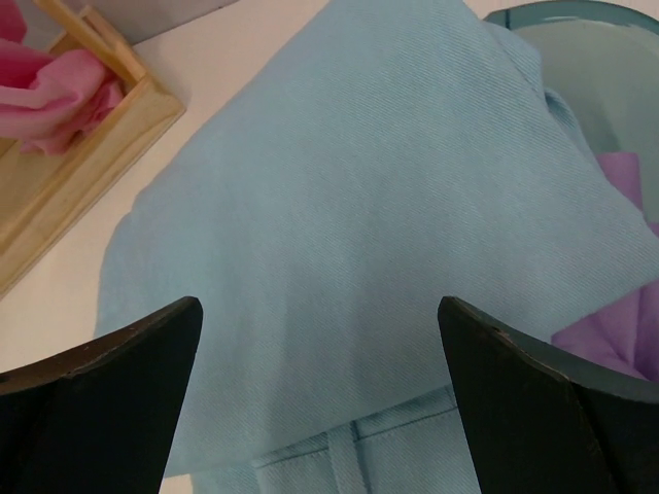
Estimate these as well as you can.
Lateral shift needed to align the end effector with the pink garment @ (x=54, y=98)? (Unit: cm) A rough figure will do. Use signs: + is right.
-27
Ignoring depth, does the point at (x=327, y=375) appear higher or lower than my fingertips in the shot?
lower
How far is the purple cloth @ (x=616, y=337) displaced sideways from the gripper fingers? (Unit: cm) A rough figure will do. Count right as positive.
14
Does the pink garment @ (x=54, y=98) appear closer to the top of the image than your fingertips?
yes
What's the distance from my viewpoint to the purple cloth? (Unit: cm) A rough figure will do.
20
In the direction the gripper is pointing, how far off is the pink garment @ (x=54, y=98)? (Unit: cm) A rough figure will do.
29
